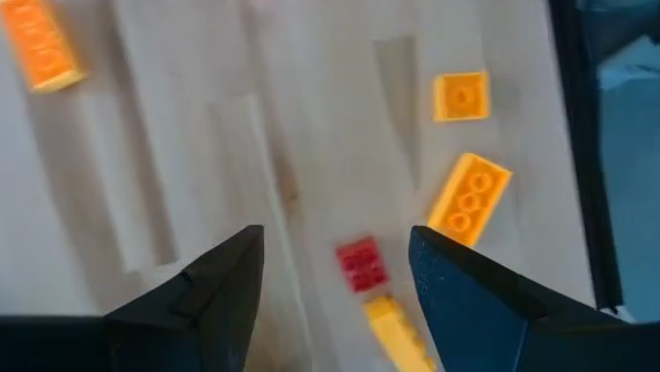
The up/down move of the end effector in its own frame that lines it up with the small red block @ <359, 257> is 0.10 metres down.
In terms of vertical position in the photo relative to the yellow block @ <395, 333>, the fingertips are further up.
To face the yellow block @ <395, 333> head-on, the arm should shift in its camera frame down.
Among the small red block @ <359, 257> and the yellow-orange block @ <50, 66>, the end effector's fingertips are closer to the small red block.
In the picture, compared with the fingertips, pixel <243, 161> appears higher.
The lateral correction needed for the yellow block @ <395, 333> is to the right.
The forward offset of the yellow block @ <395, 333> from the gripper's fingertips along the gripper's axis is 0.12 metres.
